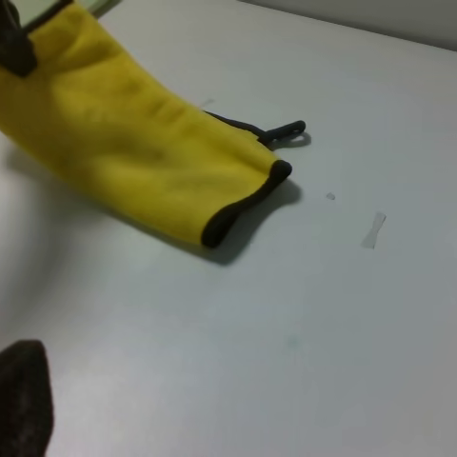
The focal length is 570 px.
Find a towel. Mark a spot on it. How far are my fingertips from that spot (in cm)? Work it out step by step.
Where the fingertips would meet: pixel (270, 379), depth ≈ 12.0 cm
Towel: pixel (127, 144), depth ≈ 49.5 cm
Ahead = object depth − fingertip depth = 49.5 − 12.0 = 37.5 cm
Right of the fingertips ≈ -10.9 cm
Down from the fingertips ≈ -10.6 cm
Total distance = √(ahead² + right² + down²) = √(37.5² + (-10.9)² + (-10.6)²) = 40.5 cm
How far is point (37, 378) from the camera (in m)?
0.11
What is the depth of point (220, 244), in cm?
47.5
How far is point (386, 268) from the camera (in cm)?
45.3
